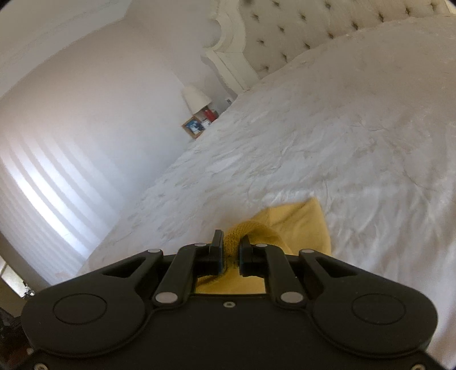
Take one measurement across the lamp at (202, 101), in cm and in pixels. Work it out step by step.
Physical span ≈ 18.4 cm
Endpoints: (189, 109), (210, 98)
Span in pixels = √((210 - 189)² + (109 - 98)²) = 24 px
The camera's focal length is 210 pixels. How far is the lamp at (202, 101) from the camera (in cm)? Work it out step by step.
Depth = focal length × physical span / span in pixels = 210 × 18.4 / 24 = 161.0 cm
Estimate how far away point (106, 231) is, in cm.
136.6
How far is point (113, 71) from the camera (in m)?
1.325
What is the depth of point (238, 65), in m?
1.231
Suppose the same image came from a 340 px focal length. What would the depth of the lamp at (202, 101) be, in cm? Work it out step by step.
Depth = focal length × physical span / span in pixels = 340 × 18.4 / 24 = 260.7 cm
